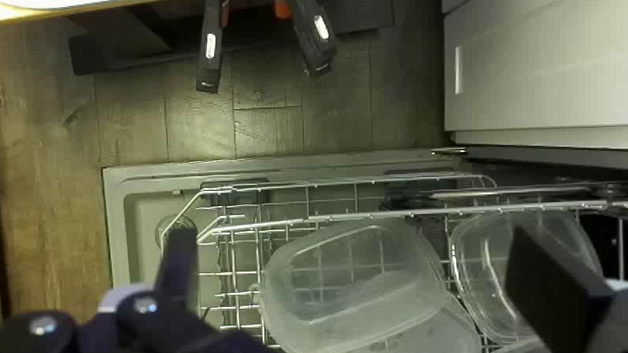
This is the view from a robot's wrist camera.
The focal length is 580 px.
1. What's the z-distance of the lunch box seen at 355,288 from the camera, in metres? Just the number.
0.673
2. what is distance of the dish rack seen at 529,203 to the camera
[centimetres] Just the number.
67.9
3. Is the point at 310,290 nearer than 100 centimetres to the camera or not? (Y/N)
Y
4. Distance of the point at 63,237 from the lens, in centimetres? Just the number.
128.6
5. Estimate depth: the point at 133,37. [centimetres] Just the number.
93.2
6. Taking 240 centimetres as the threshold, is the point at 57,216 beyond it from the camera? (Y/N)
N
